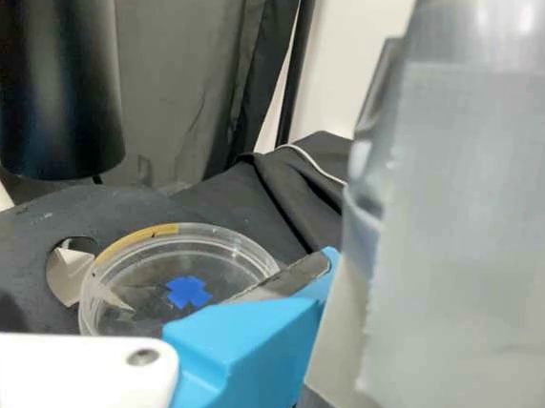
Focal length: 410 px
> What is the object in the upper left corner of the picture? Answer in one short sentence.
It is a shiny black cylinder.
> Which sits further from the lens, the point at column 40, row 106 or the point at column 113, row 262?
the point at column 113, row 262
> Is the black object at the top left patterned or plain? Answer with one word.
Plain
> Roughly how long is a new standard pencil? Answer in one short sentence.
A new standard pencil is about 19 centimetres long.
> So how far away from us is the point near column 26, row 230 in this picture?
25.4 cm
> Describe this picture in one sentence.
A round clear dish with a blue shape in it sits on a dark surface, with light blue and white gripper parts in front and a blurry translucent object on the right.
